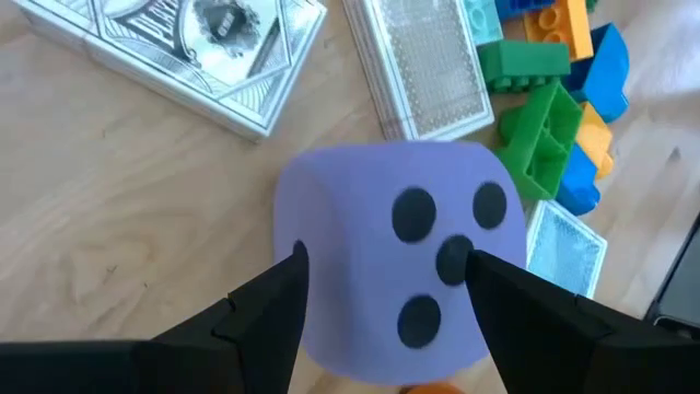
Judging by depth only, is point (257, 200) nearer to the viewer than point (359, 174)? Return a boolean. false
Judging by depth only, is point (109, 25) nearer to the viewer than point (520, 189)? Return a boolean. true
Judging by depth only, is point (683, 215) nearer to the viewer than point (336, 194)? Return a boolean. false
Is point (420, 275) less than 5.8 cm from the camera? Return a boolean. false
